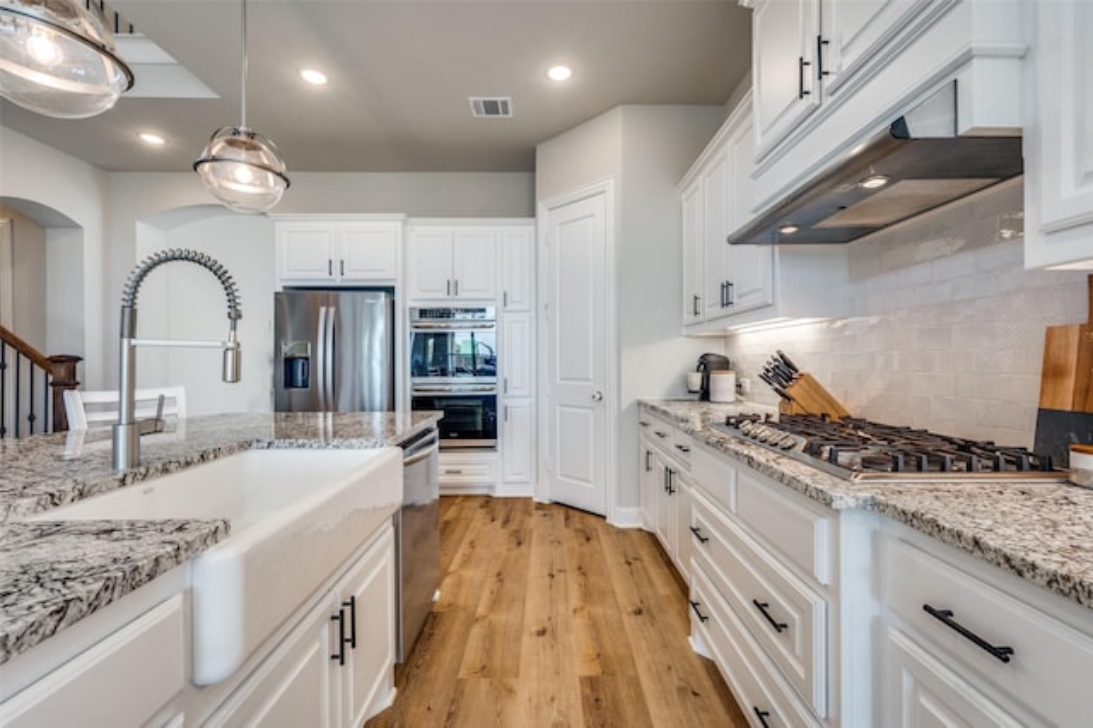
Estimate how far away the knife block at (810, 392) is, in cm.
207.0
